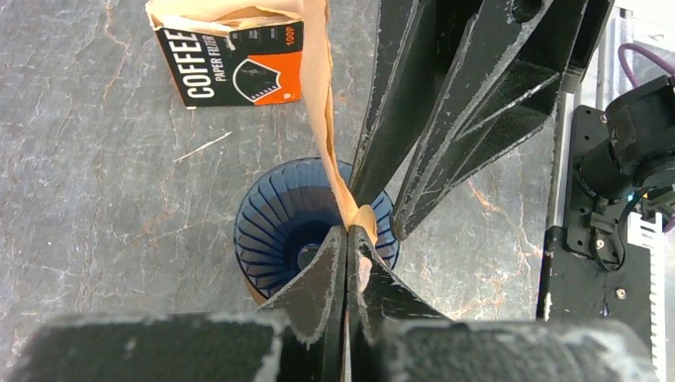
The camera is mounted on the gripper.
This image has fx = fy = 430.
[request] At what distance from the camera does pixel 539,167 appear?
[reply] Pixel 539,167 lies at roughly 49.9 centimeters from the camera.
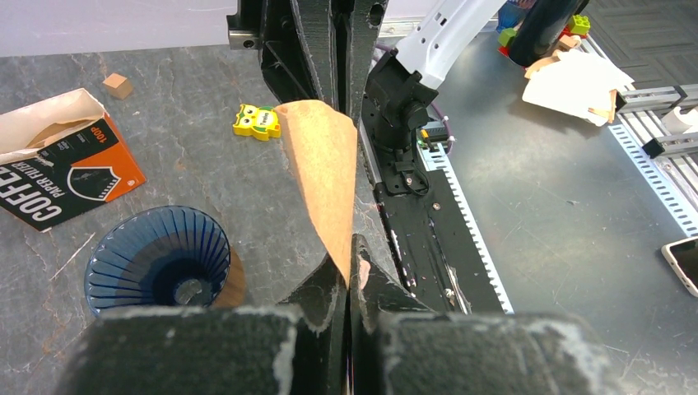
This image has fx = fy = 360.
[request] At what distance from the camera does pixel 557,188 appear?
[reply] Pixel 557,188 lies at roughly 57.0 centimeters from the camera.
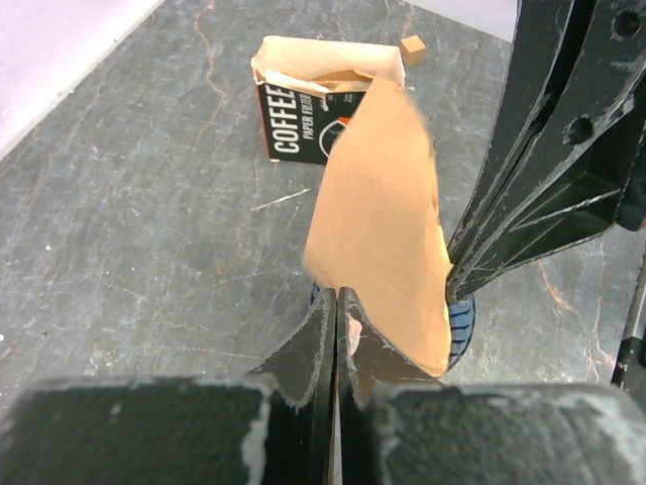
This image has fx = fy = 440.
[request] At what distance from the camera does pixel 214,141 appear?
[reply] Pixel 214,141 lies at roughly 53.0 centimeters from the camera.
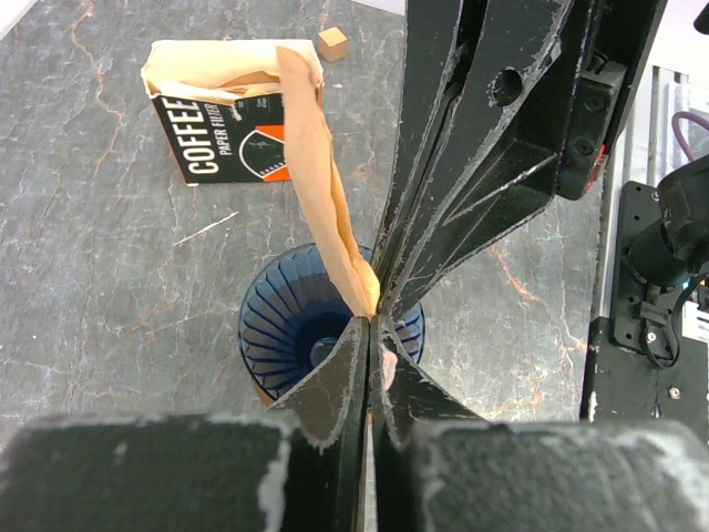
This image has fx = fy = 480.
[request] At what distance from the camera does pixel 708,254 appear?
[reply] Pixel 708,254 lies at roughly 38.2 centimeters from the camera.
